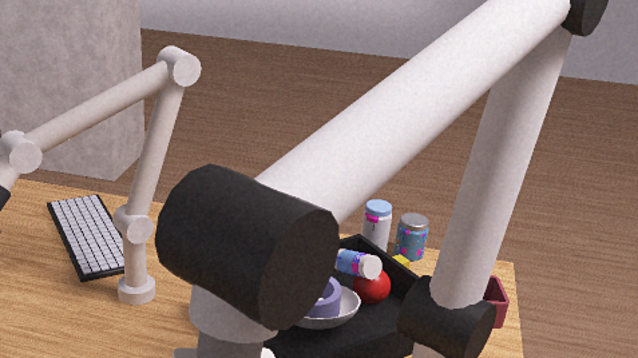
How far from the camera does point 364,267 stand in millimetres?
1309

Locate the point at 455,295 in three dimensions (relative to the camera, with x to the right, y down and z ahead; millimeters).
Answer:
(196, 171, 996)

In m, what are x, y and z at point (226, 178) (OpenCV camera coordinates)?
(-0.075, 0.000, 0.545)

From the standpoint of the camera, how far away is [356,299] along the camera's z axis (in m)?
1.31

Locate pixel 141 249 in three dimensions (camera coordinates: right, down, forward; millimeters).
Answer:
(-343, 136, 1278)

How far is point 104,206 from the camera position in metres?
1.63

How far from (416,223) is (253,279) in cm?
106.9

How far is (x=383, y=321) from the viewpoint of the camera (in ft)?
4.40

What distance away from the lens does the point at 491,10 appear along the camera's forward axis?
2.602 ft

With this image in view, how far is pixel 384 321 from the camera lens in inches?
52.82

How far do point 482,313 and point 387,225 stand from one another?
1.663 ft

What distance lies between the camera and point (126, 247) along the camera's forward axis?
4.169ft

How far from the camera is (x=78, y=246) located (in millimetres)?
1455

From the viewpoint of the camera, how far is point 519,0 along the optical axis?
0.81 meters
